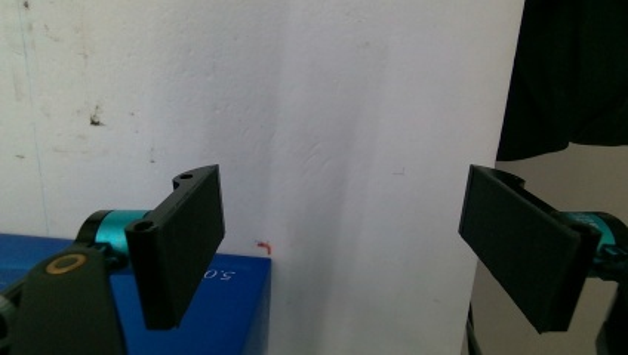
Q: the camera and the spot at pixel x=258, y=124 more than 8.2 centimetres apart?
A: Yep
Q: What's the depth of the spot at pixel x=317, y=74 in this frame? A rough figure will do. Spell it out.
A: Nineteen centimetres
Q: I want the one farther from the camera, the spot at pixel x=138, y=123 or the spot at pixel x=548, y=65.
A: The spot at pixel x=548, y=65
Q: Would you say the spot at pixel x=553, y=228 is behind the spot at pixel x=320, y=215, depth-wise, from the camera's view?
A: Nope
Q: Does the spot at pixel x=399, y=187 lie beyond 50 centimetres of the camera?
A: Nope
